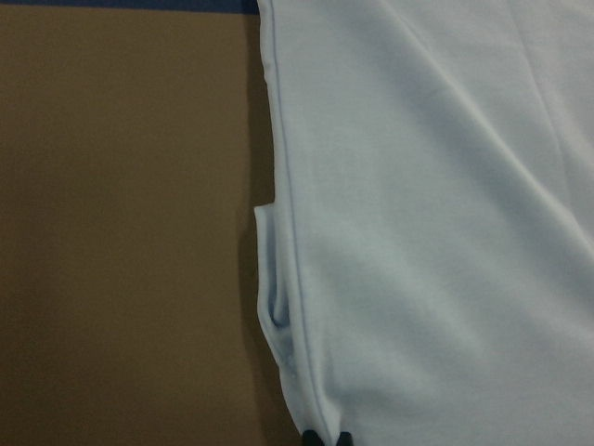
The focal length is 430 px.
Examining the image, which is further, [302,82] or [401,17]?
[401,17]

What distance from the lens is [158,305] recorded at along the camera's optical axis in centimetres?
16.8

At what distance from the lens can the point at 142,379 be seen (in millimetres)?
159

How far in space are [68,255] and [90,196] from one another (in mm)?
26

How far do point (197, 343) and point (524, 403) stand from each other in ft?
0.44

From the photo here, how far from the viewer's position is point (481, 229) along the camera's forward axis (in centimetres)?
19.7

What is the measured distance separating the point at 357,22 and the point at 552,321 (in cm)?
17.1

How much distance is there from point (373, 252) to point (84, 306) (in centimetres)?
11.7

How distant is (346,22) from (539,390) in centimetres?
19.4

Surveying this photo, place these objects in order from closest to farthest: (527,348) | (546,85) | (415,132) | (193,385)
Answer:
(193,385) < (527,348) < (415,132) < (546,85)

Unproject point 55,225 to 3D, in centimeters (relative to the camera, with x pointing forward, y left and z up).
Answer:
(17.3, 9.7, 0.0)

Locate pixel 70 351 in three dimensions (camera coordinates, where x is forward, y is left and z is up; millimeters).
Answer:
(159, 84, -47)

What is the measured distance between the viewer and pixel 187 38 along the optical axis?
0.21m

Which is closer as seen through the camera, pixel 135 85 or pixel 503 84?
pixel 135 85

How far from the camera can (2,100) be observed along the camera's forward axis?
0.614 ft

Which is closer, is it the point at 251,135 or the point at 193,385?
the point at 193,385

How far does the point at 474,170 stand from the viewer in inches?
8.01

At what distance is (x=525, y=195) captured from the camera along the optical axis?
204 millimetres

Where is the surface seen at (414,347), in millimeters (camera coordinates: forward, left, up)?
(177, -48, -50)

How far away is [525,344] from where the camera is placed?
18.4 centimetres

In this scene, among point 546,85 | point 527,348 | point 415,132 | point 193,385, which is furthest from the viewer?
point 546,85

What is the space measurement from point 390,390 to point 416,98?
13.6cm

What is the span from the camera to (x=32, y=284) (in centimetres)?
16.5
